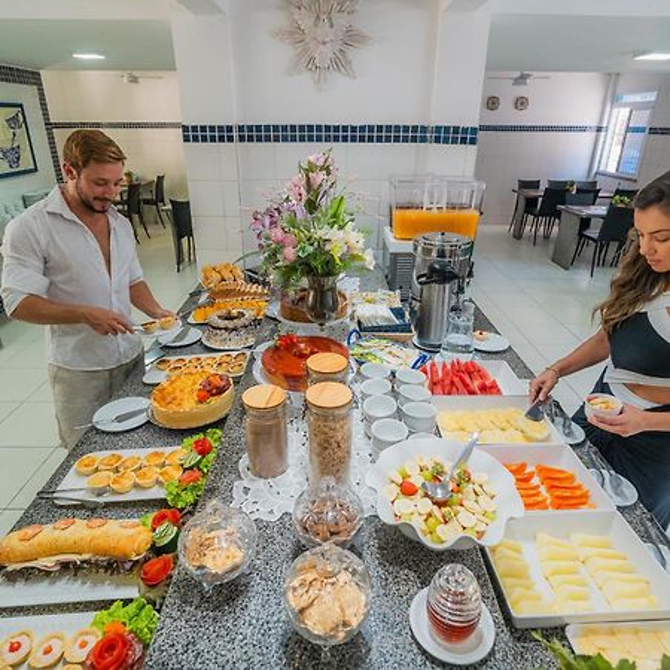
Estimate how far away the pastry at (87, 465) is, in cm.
144.0
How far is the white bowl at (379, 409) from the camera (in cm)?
142.4
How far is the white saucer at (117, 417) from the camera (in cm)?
168.9
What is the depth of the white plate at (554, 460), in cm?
138.6
